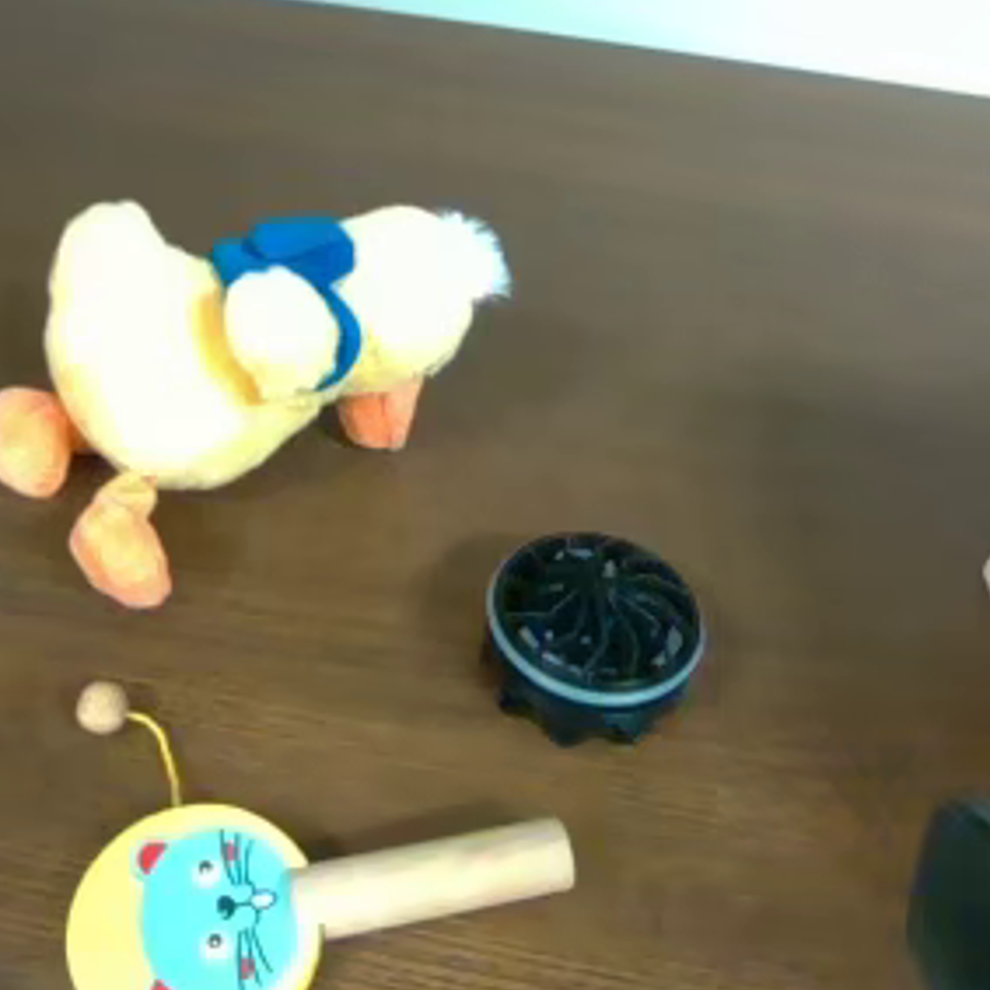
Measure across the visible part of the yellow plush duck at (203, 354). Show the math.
Actual size: about 13.7 cm
Opposite edges: (3, 485), (422, 211)
Apparent size = sqrt((422 - 3)^2 + (485 - 211)^2) = 501 px
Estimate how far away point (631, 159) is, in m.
0.489
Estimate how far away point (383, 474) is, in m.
0.334
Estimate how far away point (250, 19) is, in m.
0.569
